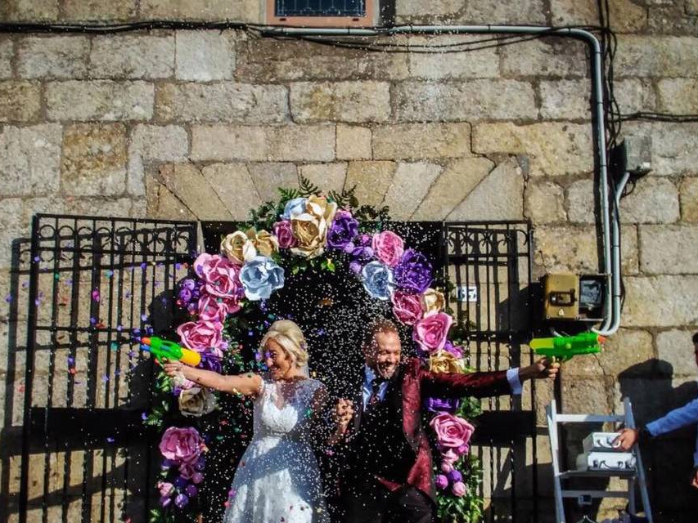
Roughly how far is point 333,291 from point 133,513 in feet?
5.42

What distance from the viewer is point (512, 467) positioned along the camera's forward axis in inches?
181

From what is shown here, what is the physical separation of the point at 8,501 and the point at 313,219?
2.31m

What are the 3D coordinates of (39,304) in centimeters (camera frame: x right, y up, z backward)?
(-177, -25, -475)

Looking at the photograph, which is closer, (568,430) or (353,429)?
(353,429)

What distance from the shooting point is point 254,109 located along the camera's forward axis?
16.3 ft

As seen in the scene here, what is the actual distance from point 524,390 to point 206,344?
1.80 metres

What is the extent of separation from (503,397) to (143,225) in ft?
7.55

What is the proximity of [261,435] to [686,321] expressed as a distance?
254cm

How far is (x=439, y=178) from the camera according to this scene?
16.1 feet

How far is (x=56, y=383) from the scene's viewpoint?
185 inches

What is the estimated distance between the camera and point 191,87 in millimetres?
4971

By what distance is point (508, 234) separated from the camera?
4815 mm

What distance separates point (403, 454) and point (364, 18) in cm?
276

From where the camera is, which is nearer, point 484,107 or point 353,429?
point 353,429

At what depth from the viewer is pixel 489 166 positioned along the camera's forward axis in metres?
4.93

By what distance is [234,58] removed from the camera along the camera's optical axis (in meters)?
4.99

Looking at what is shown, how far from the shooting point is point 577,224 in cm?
490

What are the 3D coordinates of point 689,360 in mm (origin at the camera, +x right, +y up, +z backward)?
(1931, -564, -4764)

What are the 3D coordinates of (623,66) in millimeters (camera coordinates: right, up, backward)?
(1648, 1174, -5045)
